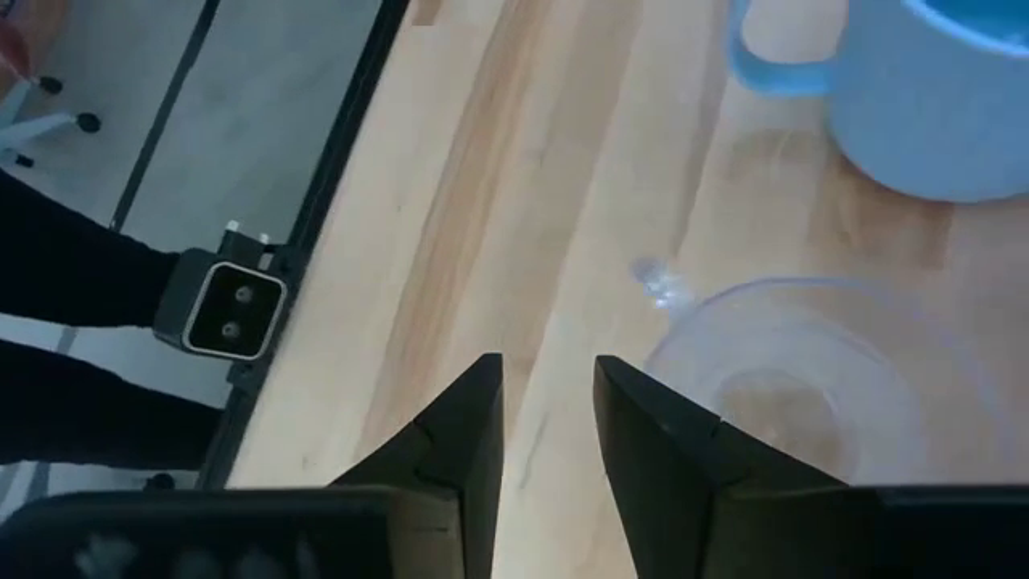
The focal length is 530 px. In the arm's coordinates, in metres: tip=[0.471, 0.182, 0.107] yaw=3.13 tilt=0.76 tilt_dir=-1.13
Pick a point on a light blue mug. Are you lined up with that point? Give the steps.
Light blue mug: at (923, 79)
Where the gripper would land, going straight down: (647, 415)
Offset right in the image ≈ 0.087 m
Offset up in the image ≈ 0.076 m
Image right, in the arm's axes = (cos(yaw), sin(yaw)) = (cos(3.13), sin(3.13)) = (-1.000, 0.012)
Image up, in the arm's axes = (-sin(yaw), cos(yaw)) = (-0.012, -1.000)
Move = offset right · image right + offset up · image up = 0.087 · (-1.000, 0.012) + 0.076 · (-0.012, -1.000) = (-0.088, -0.075) m
Target = tip + move = (0.471, 0.182) + (-0.088, -0.075) = (0.383, 0.107) m
Distance to move = √((-0.088)² + (-0.075)²) = 0.116 m
Lined up (within 0.02 m)? 0.116 ≥ 0.02, so no
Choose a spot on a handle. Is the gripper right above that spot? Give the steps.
Handle: at (777, 79)
Where the gripper would land, going straight down: (647, 415)
Offset right in the image ≈ 0.061 m
Offset up in the image ≈ 0.117 m
Image right, in the arm's axes = (cos(yaw), sin(yaw)) = (cos(3.13), sin(3.13)) = (-1.000, 0.012)
Image up, in the arm's axes = (-sin(yaw), cos(yaw)) = (-0.012, -1.000)
Move = offset right · image right + offset up · image up = 0.061 · (-1.000, 0.012) + 0.117 · (-0.012, -1.000) = (-0.062, -0.116) m
Target = tip + move = (0.471, 0.182) + (-0.062, -0.116) = (0.409, 0.066) m
Distance to move = √((-0.062)² + (-0.116)²) = 0.132 m
Lined up (within 0.02 m)? 0.132 ≥ 0.02, so no
